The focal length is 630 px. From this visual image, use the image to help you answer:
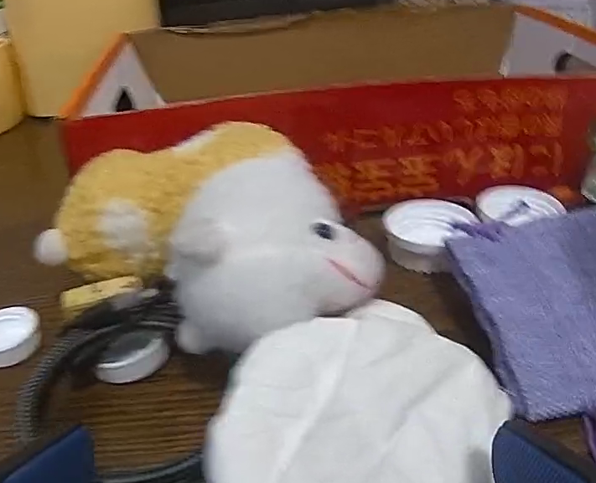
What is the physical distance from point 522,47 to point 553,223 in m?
0.293

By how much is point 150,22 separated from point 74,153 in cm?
30.3

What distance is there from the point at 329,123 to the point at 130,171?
0.092 meters

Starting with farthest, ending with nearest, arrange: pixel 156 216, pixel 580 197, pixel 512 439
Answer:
1. pixel 580 197
2. pixel 156 216
3. pixel 512 439

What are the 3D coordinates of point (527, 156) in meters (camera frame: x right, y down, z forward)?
(0.115, -0.044, 0.297)

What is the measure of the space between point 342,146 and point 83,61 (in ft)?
1.019

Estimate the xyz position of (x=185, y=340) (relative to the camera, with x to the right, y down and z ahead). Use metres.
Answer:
(-0.035, 0.031, 0.194)

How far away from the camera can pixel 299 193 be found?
0.201 metres

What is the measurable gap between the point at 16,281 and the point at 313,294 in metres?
0.178

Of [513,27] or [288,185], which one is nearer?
[288,185]

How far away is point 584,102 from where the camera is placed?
28.6cm

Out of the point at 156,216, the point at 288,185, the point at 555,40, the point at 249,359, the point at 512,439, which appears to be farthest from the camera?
the point at 555,40

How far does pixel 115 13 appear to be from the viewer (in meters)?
0.488

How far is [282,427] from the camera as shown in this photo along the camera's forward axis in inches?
5.80

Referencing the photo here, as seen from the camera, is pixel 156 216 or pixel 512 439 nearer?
pixel 512 439

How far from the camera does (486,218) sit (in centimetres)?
27.4

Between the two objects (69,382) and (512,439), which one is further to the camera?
(69,382)

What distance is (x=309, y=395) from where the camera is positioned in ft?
0.516

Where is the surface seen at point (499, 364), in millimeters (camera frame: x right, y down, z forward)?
(66, 40, 196)

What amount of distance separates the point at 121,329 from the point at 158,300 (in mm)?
17

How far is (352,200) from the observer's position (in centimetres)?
29.8

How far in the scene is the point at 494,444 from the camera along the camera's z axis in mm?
133

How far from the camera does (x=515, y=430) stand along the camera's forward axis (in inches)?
4.97
